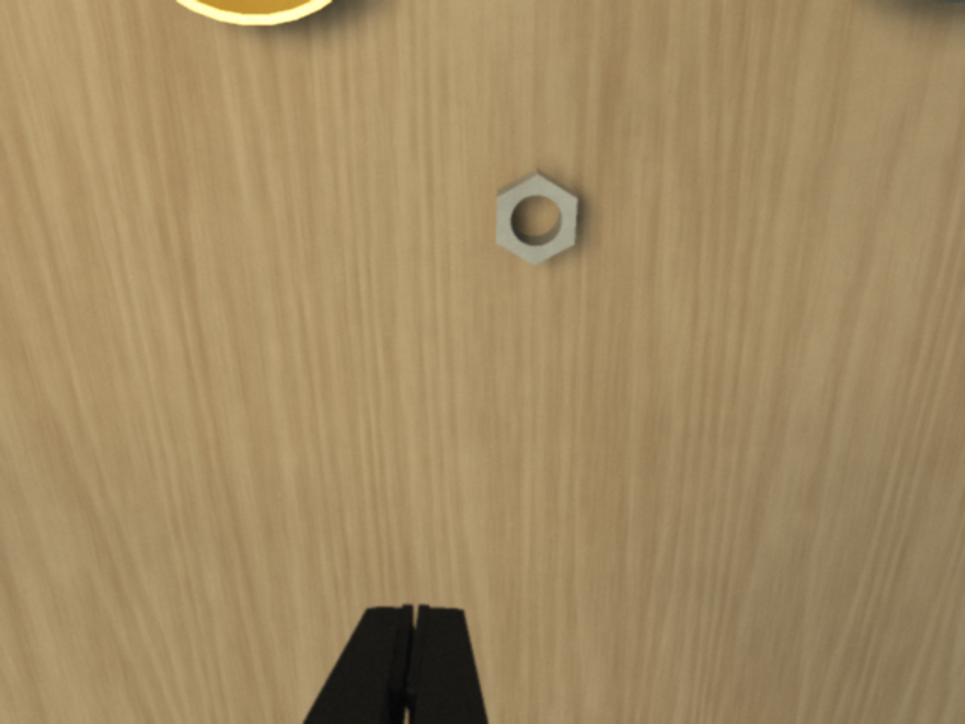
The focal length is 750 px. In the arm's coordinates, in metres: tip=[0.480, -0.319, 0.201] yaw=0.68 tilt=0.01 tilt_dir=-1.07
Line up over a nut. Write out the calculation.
Nut: pixel (546, 240)
Going straight down, the gripper lands at: (464, 281)
Error right in the picture: about 0.035 m
Error up in the picture: about 0.022 m
Picture right, in the arm's axes = (cos(yaw), sin(yaw)) = (cos(0.68), sin(0.68)) = (0.778, 0.629)
Picture up, in the arm's axes = (-sin(yaw), cos(yaw)) = (-0.629, 0.778)
Move = error right * picture right + error up * picture up = 0.035 * (0.778, 0.629) + 0.022 * (-0.629, 0.778) = (0.013, 0.039) m
Target = tip + move = (0.480, -0.319) + (0.013, 0.039) = (0.493, -0.280) m
Distance to move = sqrt(0.013^2 + 0.039^2) = 0.041 m
Lined up to begin with (within 0.02 m)? 0.041 >= 0.02, so no
